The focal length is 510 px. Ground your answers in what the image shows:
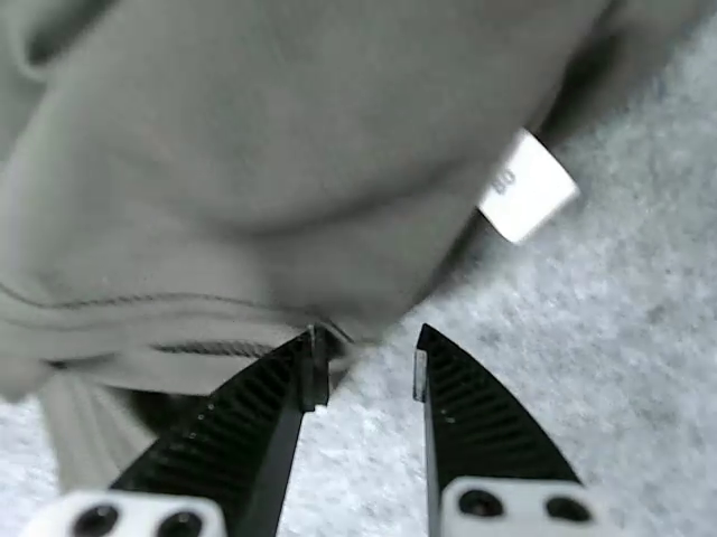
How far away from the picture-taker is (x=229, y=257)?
0.14 metres

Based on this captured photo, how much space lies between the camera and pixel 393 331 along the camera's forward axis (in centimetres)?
14.0

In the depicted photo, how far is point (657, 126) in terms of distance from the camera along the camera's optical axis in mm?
116

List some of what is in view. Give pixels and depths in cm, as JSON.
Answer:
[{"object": "white tag", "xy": [527, 185], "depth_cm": 12.3}]

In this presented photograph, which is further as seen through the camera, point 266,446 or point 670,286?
point 670,286

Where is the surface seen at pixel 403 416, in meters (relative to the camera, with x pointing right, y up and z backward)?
(0.017, -0.046, -0.151)

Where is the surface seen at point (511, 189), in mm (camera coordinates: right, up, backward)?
(40, 18, -124)

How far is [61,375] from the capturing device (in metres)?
0.15

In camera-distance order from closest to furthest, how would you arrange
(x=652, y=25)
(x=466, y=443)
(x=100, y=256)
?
(x=466, y=443) → (x=652, y=25) → (x=100, y=256)

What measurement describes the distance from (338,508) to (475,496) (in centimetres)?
10.6

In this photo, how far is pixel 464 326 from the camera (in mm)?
139

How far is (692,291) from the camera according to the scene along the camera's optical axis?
129mm

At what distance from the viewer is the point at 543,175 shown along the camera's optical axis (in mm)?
121

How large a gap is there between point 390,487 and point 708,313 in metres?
0.10

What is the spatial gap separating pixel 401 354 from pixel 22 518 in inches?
5.80

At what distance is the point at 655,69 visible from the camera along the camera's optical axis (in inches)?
4.44

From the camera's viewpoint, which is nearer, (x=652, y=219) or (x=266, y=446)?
(x=266, y=446)
